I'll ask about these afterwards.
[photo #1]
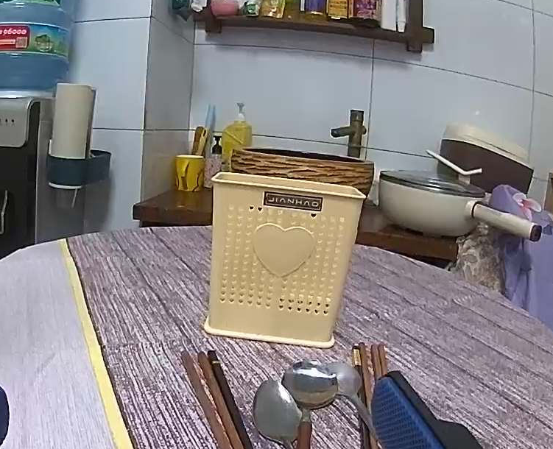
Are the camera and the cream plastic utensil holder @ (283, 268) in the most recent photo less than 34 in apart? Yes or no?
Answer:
yes
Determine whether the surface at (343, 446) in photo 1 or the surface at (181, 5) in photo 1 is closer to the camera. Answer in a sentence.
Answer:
The surface at (343, 446) in photo 1 is closer.
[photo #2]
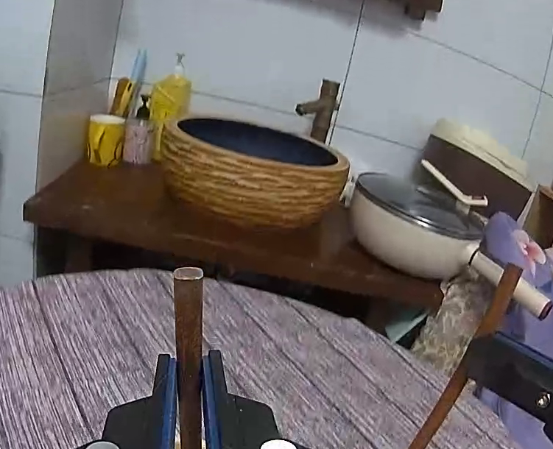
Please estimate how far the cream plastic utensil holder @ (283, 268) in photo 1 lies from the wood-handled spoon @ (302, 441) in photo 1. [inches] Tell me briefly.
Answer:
Approximately 7.1 in.
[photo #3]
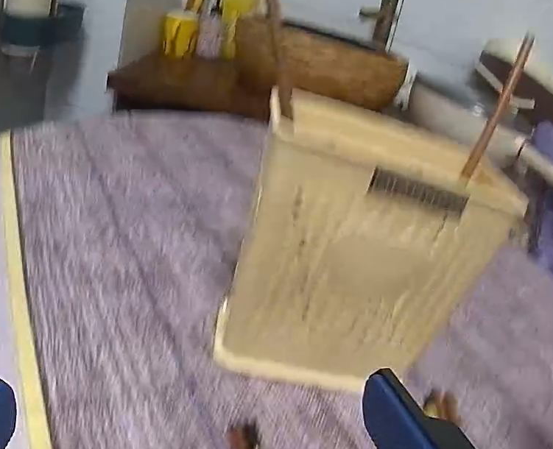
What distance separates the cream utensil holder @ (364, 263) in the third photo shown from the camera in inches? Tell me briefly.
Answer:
About 9.0 in.
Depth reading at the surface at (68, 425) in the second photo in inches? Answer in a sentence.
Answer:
It's 12.9 in away.
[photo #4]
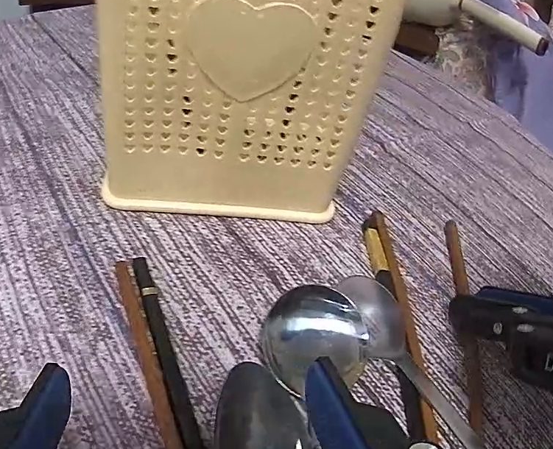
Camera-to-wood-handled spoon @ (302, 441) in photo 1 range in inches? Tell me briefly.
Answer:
10.7 in or so.
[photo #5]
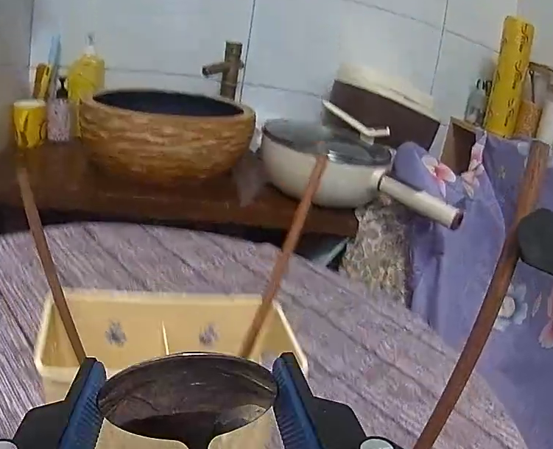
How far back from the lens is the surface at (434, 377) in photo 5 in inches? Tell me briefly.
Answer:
Roughly 19.4 in.
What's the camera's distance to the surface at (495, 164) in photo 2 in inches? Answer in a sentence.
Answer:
It's roughly 37.8 in from the lens.
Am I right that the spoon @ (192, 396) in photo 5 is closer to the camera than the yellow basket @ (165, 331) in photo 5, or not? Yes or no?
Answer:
yes
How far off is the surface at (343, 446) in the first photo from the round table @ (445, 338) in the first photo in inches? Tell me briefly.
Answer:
Roughly 10.0 in in a straight line.
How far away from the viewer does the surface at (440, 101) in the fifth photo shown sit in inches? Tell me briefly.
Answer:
Roughly 53.2 in from the viewpoint.
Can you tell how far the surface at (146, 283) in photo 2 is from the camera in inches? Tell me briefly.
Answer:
Maybe 22.4 in.
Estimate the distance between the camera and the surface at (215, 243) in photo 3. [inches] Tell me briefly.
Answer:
Maybe 15.0 in.
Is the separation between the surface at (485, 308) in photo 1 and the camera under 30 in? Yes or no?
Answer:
yes
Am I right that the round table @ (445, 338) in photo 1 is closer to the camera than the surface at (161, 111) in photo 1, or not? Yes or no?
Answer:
yes
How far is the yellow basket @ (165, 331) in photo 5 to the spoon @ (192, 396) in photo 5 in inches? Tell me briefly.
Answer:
Somewhere around 6.8 in.
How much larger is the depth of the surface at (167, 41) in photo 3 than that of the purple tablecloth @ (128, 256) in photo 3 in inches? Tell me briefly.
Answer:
Approximately 27.1 in.
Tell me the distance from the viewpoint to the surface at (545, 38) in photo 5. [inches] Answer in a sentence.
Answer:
I'd say 45.5 in.
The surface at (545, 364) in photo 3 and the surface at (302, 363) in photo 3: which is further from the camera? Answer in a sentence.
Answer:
It would be the surface at (545, 364) in photo 3.
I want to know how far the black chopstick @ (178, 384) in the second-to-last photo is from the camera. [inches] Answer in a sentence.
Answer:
The depth is 6.3 in.
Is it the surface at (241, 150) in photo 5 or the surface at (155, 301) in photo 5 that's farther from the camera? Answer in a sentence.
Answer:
The surface at (241, 150) in photo 5 is the more distant one.
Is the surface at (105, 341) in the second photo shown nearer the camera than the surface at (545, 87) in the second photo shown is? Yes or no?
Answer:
yes
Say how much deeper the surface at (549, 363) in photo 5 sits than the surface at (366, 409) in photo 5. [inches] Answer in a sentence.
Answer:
My estimate is 15.5 in.
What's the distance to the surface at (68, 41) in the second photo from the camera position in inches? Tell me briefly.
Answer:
Maybe 29.2 in.
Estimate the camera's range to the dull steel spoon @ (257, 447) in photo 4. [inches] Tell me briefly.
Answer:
About 5.2 in.
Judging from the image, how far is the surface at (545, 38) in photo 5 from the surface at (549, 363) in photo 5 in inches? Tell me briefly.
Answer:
Best guess: 38.0 in.
